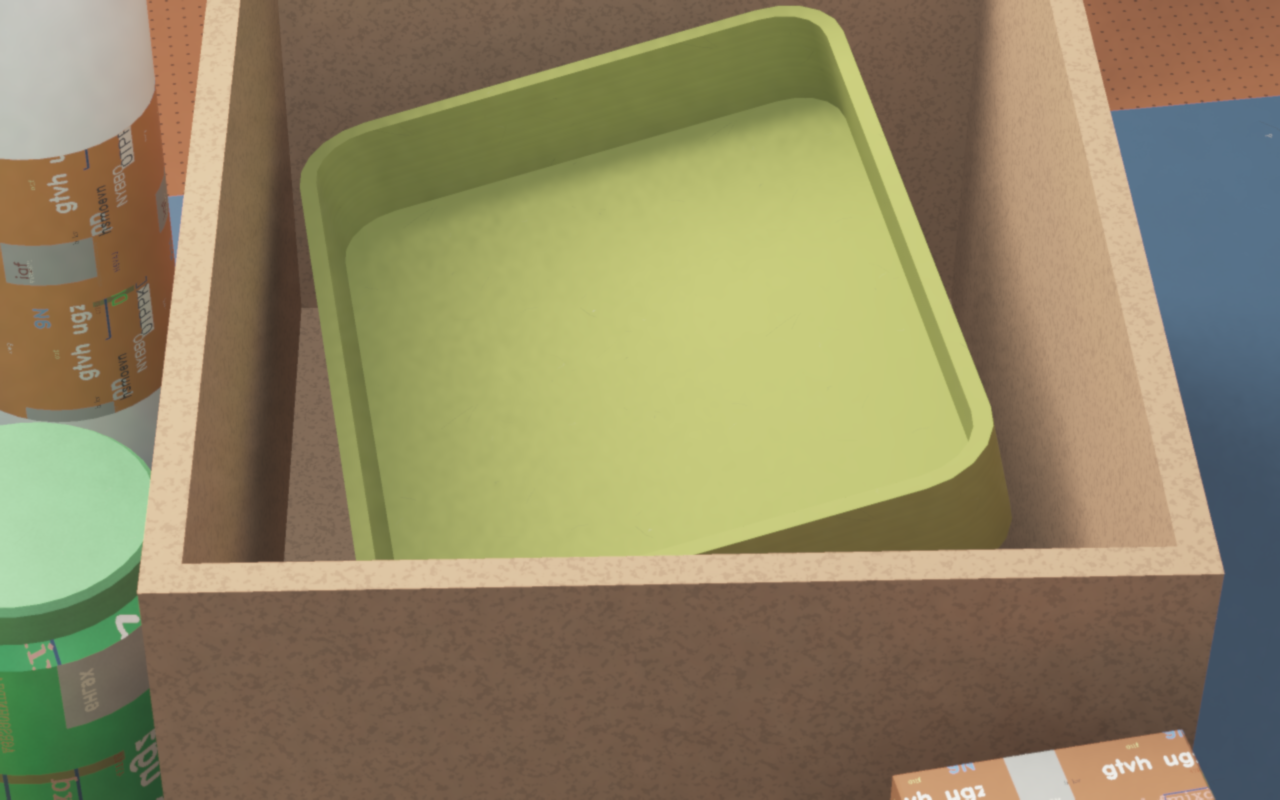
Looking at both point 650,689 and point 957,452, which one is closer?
point 650,689

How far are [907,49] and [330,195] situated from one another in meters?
0.209

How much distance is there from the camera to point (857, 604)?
0.773 metres

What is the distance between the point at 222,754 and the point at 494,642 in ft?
0.257

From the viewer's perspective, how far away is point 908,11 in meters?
1.107

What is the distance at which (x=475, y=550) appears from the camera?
960 millimetres

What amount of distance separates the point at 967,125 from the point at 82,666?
39.6 centimetres

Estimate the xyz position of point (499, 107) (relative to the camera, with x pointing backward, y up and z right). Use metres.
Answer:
(-1.072, 0.098, -0.047)

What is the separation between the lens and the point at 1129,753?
764mm

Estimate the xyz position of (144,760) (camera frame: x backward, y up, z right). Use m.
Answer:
(-0.954, -0.107, -0.147)

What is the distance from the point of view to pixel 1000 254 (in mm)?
1064

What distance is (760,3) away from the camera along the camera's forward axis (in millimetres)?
1103

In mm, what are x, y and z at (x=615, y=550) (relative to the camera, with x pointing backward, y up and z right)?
(-947, -44, -7)

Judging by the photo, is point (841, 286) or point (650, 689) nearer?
point (650, 689)

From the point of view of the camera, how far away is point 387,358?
3.396 ft

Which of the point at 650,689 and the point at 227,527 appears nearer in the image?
the point at 650,689

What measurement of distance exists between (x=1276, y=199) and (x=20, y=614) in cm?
56.1

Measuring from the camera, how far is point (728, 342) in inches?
39.54

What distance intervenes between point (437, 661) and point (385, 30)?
37.7cm

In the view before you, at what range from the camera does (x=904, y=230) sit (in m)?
0.971

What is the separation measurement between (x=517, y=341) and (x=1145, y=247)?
0.305m

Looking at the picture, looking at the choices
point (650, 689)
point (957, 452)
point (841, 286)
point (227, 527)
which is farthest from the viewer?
point (841, 286)

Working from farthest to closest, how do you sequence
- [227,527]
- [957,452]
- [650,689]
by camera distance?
[957,452] > [227,527] > [650,689]
